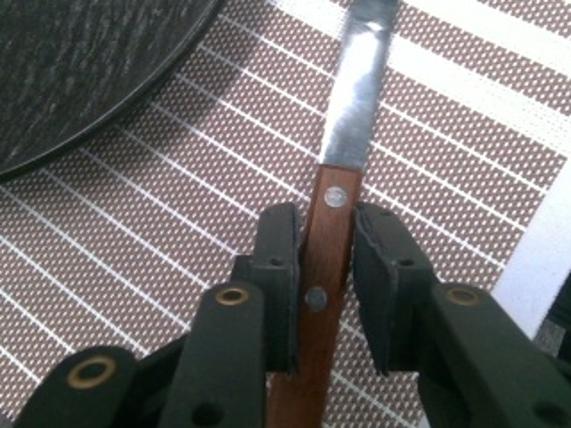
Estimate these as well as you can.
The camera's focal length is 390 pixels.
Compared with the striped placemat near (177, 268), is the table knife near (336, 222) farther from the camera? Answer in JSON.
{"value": false}
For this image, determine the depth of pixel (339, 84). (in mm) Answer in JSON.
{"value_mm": 122}
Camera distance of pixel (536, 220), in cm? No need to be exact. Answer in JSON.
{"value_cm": 11}
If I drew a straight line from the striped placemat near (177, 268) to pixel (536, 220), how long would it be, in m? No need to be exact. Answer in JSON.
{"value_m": 0.11}
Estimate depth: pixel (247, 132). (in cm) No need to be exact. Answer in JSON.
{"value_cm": 12}
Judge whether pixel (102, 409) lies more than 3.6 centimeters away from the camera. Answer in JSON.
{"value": true}
